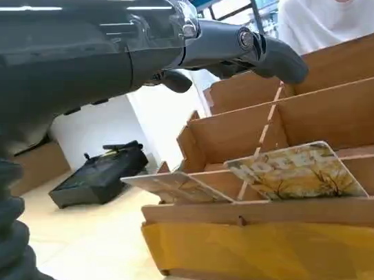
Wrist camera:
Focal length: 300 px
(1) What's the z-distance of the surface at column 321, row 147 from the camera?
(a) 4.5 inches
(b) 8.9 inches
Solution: (a)
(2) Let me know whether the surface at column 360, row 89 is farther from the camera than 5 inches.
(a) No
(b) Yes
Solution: (b)
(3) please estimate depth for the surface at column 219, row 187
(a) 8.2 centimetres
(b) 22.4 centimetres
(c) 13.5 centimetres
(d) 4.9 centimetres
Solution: (b)
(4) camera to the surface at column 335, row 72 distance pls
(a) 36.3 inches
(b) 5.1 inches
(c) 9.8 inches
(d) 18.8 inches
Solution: (c)
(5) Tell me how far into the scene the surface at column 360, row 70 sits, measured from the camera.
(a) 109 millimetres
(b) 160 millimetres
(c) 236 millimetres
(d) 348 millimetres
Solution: (c)
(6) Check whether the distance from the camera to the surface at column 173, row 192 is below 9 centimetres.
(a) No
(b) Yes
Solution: (a)
